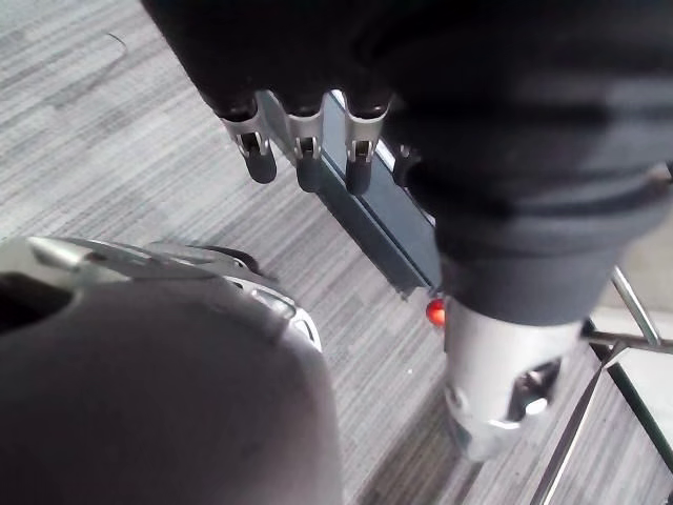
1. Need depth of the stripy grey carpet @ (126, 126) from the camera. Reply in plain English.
Looking through the camera, the stripy grey carpet @ (126, 126) is about 54.1 cm away.
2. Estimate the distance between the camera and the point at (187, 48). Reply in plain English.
The range from the camera to the point at (187, 48) is 7.8 cm.
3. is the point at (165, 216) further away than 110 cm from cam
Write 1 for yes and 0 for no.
0
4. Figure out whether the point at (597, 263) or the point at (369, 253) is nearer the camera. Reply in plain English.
Between the point at (597, 263) and the point at (369, 253), the nearer to the camera turns out to be the point at (597, 263).
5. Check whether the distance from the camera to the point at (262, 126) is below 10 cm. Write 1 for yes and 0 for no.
0
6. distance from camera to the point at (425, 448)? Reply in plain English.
Seen from the camera, the point at (425, 448) lies at a depth of 66.0 cm.
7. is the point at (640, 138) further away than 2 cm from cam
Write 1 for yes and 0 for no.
1
